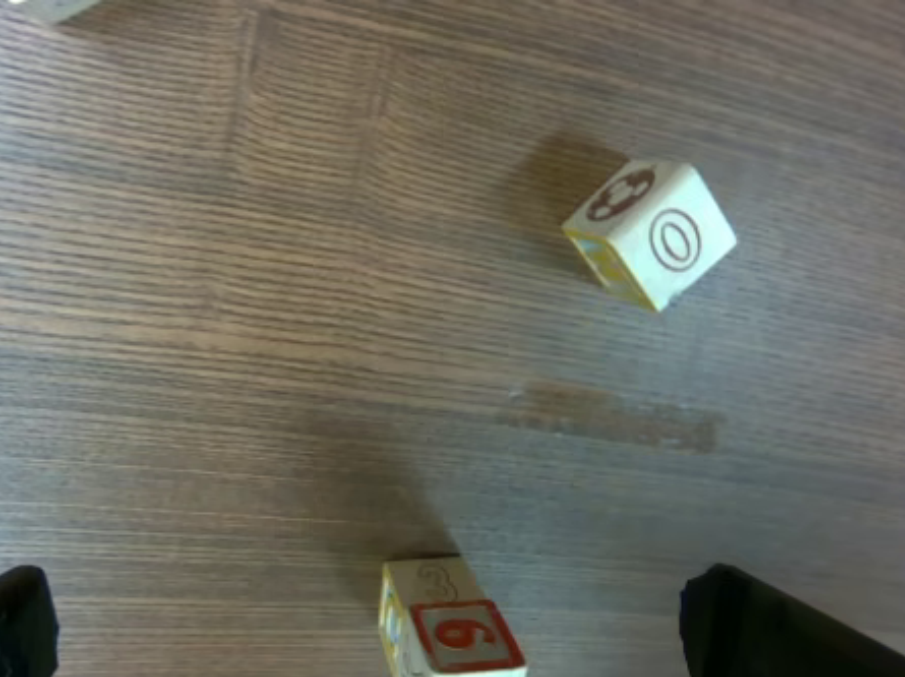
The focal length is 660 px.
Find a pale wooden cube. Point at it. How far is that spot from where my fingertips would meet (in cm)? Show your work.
Where the fingertips would meet: pixel (372, 601), depth: about 9.5 cm
Pale wooden cube: pixel (651, 234), depth: about 18.0 cm
Forward = object depth - fingertip depth = 18.0 - 9.5 = 8.5 cm
Right of the fingertips: about 7.5 cm
Down from the fingertips: about -7.0 cm
Distance = sqrt(forward^2 + right^2 + down^2) = sqrt(8.5^2 + 7.5^2 + (-7.0)^2) = 13.3 cm
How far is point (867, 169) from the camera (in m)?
0.222
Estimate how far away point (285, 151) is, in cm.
18.2
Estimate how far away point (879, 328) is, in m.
0.246
